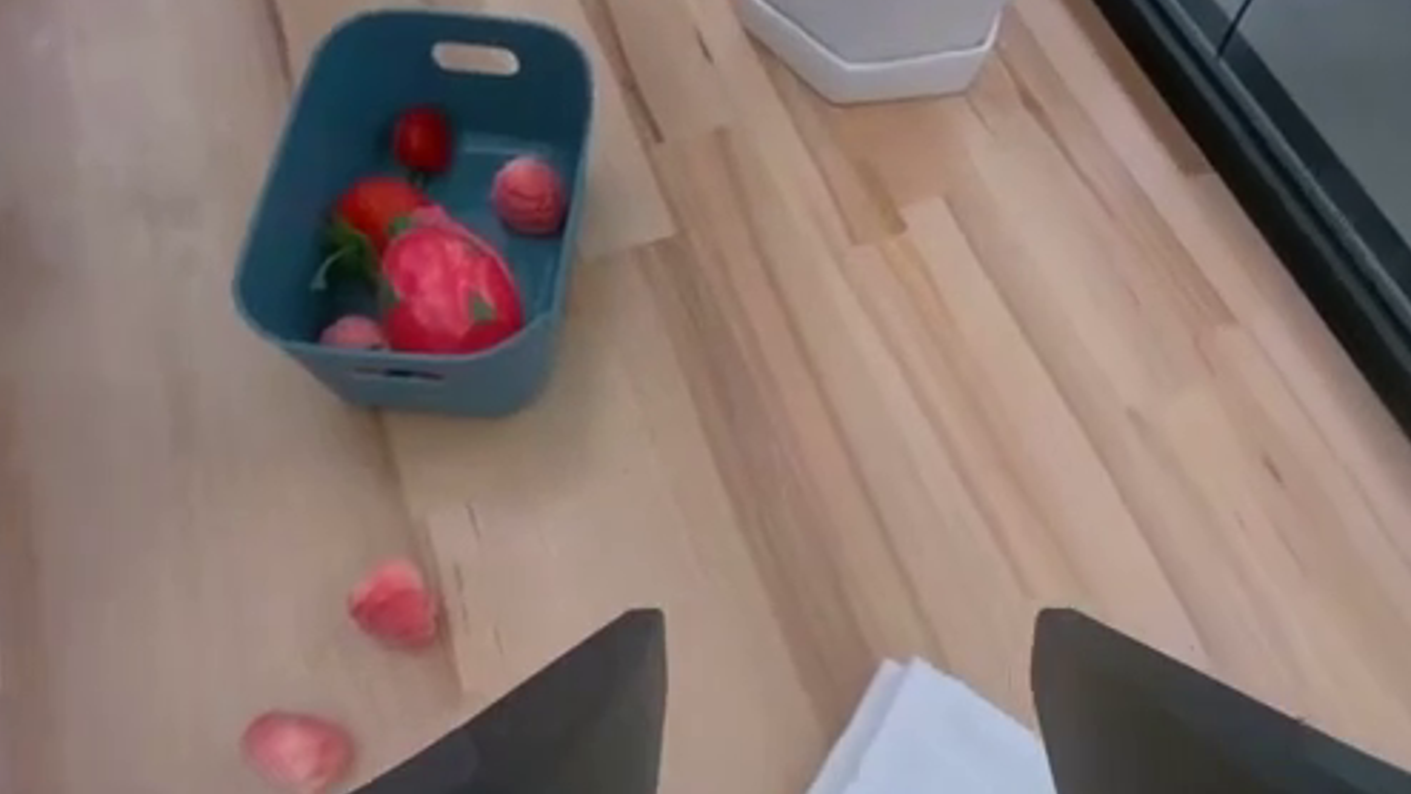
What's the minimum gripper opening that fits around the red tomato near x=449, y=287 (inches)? That'd be about 1.7 in.
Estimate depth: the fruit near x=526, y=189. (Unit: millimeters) The fruit near x=526, y=189 sits about 375 mm away.
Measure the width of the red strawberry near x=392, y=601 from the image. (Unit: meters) Looks like 0.031 m.
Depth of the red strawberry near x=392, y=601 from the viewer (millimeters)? About 304 mm.
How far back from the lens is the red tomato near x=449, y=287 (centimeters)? Roughly 32.0 cm from the viewpoint.
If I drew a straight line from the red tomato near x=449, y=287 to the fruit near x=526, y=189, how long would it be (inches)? Straight line: 3.0 in.
